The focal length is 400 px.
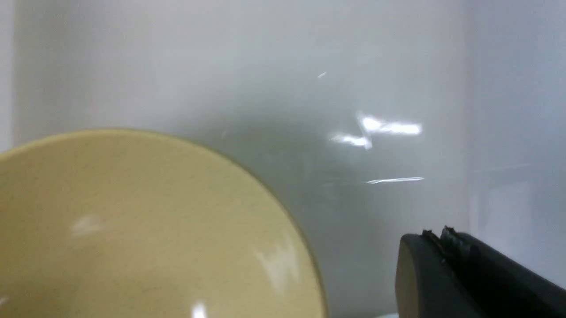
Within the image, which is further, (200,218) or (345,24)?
(345,24)

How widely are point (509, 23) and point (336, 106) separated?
0.451 ft

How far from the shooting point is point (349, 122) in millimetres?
292

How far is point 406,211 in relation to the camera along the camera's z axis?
0.959 ft

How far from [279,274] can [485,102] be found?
19.7 cm

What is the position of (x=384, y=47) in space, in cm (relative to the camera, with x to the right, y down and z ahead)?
(7.3, -8.5, 29.2)

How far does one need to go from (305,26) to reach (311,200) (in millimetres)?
127

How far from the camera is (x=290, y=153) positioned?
0.29 m

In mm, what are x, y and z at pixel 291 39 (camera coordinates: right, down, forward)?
(5, -91, 291)

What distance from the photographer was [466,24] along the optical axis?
0.29 metres

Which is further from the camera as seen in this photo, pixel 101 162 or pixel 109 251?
pixel 109 251

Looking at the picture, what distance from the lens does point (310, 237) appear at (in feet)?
0.94

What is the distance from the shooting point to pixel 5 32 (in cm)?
27.7

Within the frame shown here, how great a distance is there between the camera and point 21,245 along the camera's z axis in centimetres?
21.0

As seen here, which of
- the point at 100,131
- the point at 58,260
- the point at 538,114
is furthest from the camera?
the point at 538,114

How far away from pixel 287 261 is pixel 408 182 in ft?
0.41

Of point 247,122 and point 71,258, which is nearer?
point 71,258

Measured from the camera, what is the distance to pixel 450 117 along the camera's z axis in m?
0.29

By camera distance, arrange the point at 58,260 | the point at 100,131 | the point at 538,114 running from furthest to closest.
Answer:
the point at 538,114
the point at 58,260
the point at 100,131

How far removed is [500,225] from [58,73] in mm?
336

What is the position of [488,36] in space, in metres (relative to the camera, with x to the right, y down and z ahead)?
(0.148, -0.092, 0.292)

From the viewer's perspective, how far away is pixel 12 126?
281 mm

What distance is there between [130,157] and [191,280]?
0.321ft
